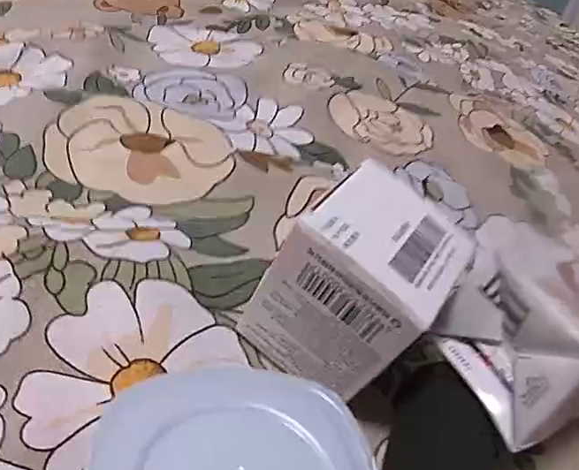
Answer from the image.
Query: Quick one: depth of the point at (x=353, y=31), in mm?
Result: Around 458 millimetres
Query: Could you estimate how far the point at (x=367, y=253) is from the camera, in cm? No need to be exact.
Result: Around 14 centimetres
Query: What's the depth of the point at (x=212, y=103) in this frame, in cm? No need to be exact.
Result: Around 29 centimetres
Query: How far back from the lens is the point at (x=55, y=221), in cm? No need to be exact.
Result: Around 19 centimetres
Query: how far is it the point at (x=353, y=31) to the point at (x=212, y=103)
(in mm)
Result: Around 223 millimetres
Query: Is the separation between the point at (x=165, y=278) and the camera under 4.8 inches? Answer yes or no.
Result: No
